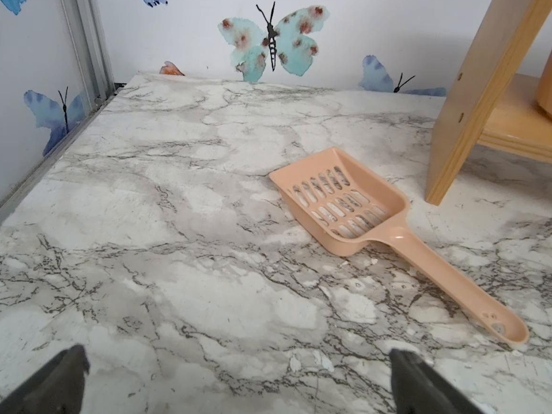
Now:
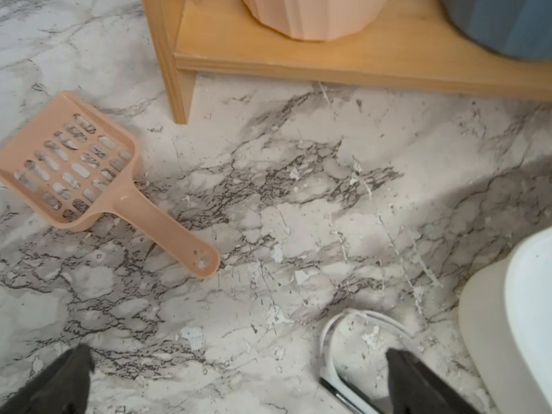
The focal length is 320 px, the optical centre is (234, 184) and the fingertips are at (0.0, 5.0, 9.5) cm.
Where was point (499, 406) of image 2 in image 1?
out of view
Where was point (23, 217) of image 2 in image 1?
[282, 227]
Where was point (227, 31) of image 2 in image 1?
[530, 126]
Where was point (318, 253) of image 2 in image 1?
out of view
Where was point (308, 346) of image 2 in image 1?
out of view
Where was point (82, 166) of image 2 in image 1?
[337, 207]
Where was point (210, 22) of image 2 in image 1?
[509, 117]
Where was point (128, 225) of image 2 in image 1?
[388, 268]
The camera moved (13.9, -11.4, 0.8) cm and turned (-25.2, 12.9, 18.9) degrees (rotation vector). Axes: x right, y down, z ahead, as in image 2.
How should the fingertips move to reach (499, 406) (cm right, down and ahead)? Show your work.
Same point in image 1: out of view, so can't triangulate
Estimated depth ≈ 19.4 cm
Right of the camera ≈ 16.2 cm
Down from the camera ≈ 12.7 cm
Offset = (right, down, depth) - fingertips = (16.2, 12.7, 19.4) - (0.0, 5.0, 9.5) = (16.2, 7.7, 9.9) cm
Between the fingers? no
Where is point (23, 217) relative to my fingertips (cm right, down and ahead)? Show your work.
Same point in image 1: (282, 227)
Lens distortion: small
Without the rotation = (282, 227) rotated by (25.2, -12.9, -18.9) degrees = (198, 79)
Parallax in x = 198 - 23 = 175 px
Pixels from centre = 198 - 234 = -36 px
Depth = (focal length × move right - pixels from centre × move ahead) / parallax = (320 × 13.9 - (-36) × 0.8) / 175 = (4448 - (-28.8)) / 175 = 4476.8 / 175 = 25.6 cm
Right of the camera = (x - centre x) × depth / focal length = (23 - 234) × 25.6 / 320 = -16.9 cm
Down from the camera = (y - centre y) × depth / focal length = (217 - 184) × 25.6 / 320 = 2.6 cm
Offset = (right, down, depth) - fingertips = (-16.9, 2.6, 25.6) - (0.0, 5.0, 9.5) = (-16.9, -2.4, 16.1) cm
Between the fingers? no
